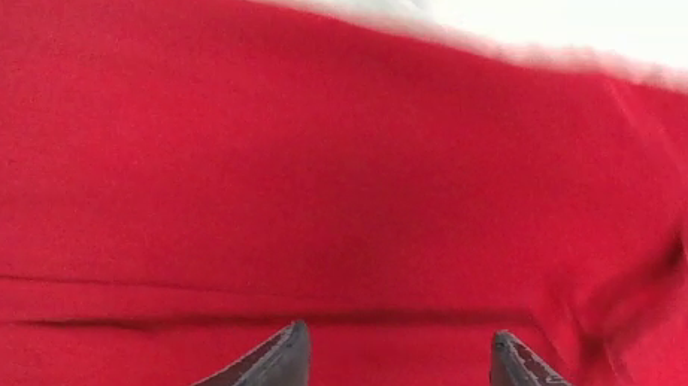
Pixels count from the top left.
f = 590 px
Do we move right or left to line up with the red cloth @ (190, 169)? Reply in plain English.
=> That's left.
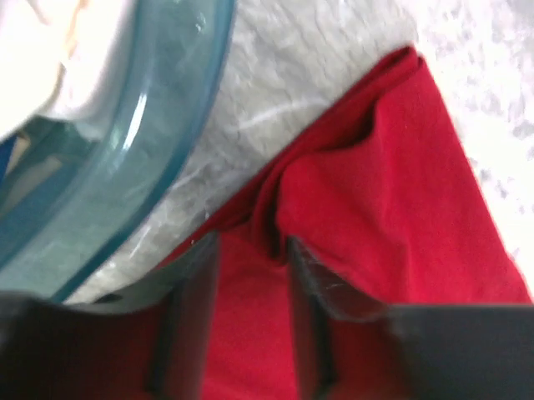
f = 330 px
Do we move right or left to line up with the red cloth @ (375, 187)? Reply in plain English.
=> That's right.
